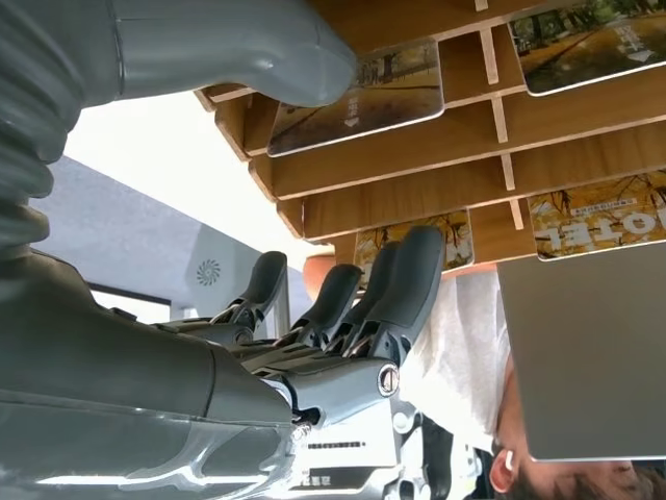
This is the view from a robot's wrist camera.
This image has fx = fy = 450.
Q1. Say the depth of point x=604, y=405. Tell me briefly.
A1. Roughly 24.3 centimetres.

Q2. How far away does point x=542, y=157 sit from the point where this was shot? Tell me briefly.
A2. 16.7 centimetres or so.

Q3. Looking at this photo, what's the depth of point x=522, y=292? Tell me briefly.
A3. Roughly 29.3 centimetres.

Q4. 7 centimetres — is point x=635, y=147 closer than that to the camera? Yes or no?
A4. No.

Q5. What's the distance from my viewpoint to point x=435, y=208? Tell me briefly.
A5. Around 17.8 centimetres.

